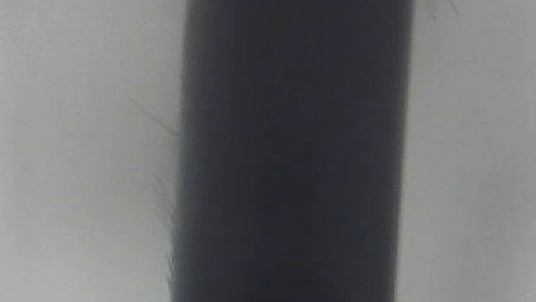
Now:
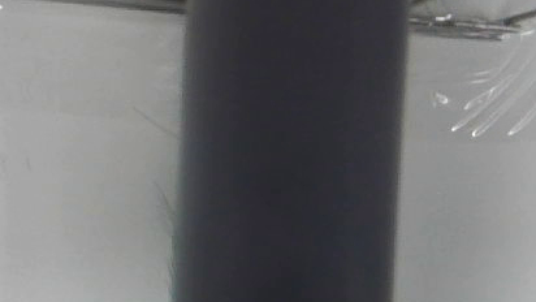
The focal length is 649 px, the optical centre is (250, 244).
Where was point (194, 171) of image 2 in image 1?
moved
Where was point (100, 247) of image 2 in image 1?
[86, 9]
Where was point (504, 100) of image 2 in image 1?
out of view
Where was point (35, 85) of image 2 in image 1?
out of view
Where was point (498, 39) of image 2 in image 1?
out of view
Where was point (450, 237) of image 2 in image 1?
[490, 19]
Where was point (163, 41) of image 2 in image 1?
out of view
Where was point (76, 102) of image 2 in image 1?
out of view
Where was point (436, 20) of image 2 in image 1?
out of view
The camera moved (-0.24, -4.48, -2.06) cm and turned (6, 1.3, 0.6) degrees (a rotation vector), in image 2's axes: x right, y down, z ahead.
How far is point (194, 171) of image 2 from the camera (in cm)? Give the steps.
In image 1: it moved, so can't triangulate
Estimated depth: about 9.4 cm
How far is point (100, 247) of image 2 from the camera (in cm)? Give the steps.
In image 1: (86, 9)
Lens distortion: small
With the camera's turn undone = (86, 9) rotated by (-6, -1.3, -0.6) degrees = (74, 84)
Parallax in y = 84 - 247 = -163 px
Pixels from centre = 84 - 244 = -160 px
Depth = (focal length * move down - pixels from centre * move ahead) / parallax = (649 * (-4.48) - (-160) * (-2.06)) / (-163) = (-2907.52 - 329.6) / (-163) = -3237.12 / (-163) = 19.9 cm
